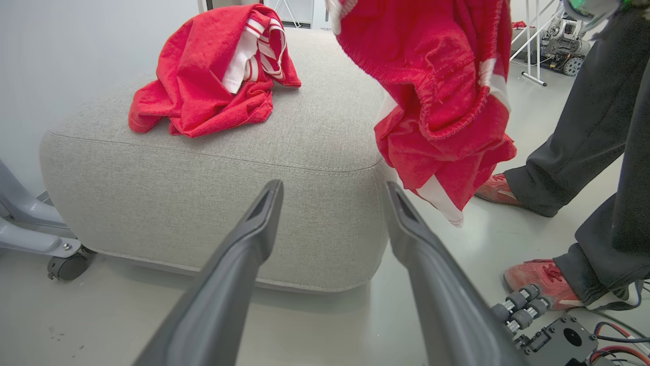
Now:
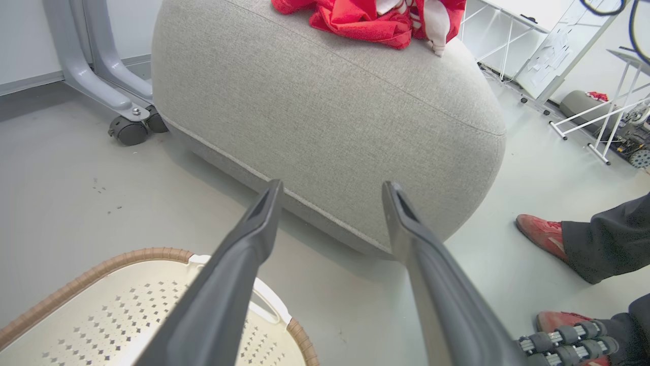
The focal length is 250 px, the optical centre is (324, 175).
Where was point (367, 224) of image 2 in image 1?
[303, 278]
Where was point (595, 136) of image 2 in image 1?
[526, 62]
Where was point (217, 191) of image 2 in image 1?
[170, 289]
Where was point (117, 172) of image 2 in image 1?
[69, 312]
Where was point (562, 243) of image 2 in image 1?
[511, 192]
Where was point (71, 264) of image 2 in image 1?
out of view
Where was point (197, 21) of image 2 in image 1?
[72, 166]
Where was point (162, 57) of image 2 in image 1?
[59, 202]
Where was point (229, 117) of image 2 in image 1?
[140, 234]
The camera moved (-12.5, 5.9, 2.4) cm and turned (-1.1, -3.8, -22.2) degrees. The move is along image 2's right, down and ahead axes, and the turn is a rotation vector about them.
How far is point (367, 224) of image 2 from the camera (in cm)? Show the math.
Same point in image 1: (303, 278)
Lens distortion: small
Without the rotation = (303, 278) rotated by (1.1, 3.8, 22.2) degrees = (283, 260)
Parallax in x = 283 − 367 = -84 px
Pixels from centre = 283 − 324 = -41 px
Depth = (focal length × move right − pixels from centre × move ahead) / parallax = (250 × (-12.5) − (-41) × 2.4) / (-84) = (-3125 − (-98.4)) / (-84) = -3026.6 / (-84) = 36.0 cm
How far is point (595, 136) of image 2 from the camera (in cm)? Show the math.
Same point in image 1: (526, 62)
Lens distortion: too large to triangulate
Estimated depth ≈ 228.8 cm
